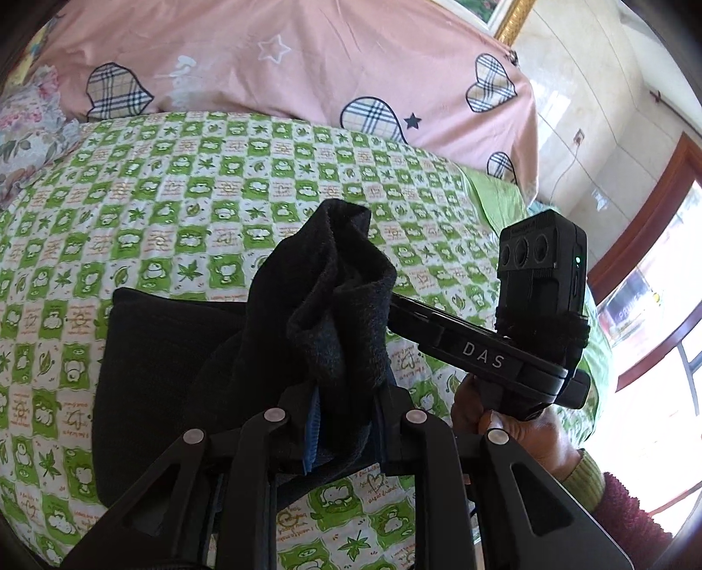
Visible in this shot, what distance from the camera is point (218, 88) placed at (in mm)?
340

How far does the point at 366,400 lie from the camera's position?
9.8 centimetres

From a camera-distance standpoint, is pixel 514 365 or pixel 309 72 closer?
pixel 514 365

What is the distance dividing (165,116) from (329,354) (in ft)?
1.70

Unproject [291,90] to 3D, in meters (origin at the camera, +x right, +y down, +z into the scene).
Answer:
(-0.102, -0.388, 0.398)

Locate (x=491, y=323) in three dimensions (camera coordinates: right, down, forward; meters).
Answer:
(0.205, 0.040, 0.339)

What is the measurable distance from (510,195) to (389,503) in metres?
0.83

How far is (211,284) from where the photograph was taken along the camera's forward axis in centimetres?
24.7

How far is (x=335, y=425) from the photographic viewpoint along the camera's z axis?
0.341ft

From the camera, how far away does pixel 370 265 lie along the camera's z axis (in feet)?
0.38

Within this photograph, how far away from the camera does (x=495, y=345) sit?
10.5cm

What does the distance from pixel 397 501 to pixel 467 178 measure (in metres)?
0.68

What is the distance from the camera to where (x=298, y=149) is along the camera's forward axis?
417mm

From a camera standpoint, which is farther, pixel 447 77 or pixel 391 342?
pixel 447 77

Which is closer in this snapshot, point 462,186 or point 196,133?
point 196,133

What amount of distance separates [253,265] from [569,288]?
279 millimetres

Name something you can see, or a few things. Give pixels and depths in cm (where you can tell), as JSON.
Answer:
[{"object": "olive ribbed cuff", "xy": [582, 478]}, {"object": "bed", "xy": [184, 184], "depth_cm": 30.1}, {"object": "dark red fuzzy sleeve", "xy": [632, 518]}, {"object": "dark pants", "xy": [338, 307], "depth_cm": 10.1}]

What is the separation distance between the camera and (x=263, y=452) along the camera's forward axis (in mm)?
62
